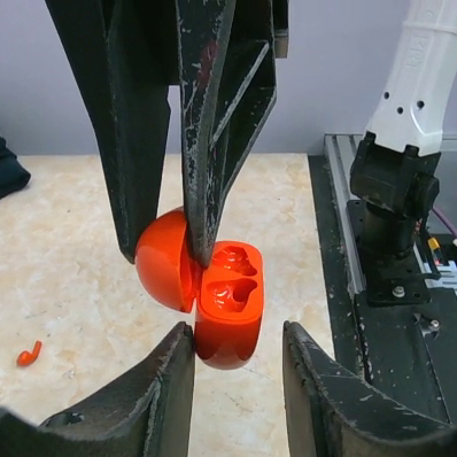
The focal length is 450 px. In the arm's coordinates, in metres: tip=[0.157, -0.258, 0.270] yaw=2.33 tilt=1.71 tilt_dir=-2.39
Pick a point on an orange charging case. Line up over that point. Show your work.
Orange charging case: at (226, 292)
Where the gripper would land: (239, 334)
Gap right in the image ≈ -0.001 m
Gap up in the image ≈ 0.000 m
Image right, in the arm's axes = (cos(yaw), sin(yaw)) = (cos(2.33), sin(2.33)) = (-0.688, 0.725)
Image up, in the arm's axes = (-sin(yaw), cos(yaw)) = (-0.725, -0.688)
Move = gap right × image right + gap up × image up = -0.001 × (-0.688, 0.725) + 0.000 × (-0.725, -0.688) = (0.001, -0.001) m
Goal = tip + move = (0.157, -0.258) + (0.001, -0.001) = (0.158, -0.259) m
Distance to move = √(0.001² + (-0.001)²) = 0.001 m
Lined up already (within 0.02 m)? 0.001 < 0.02, so yes
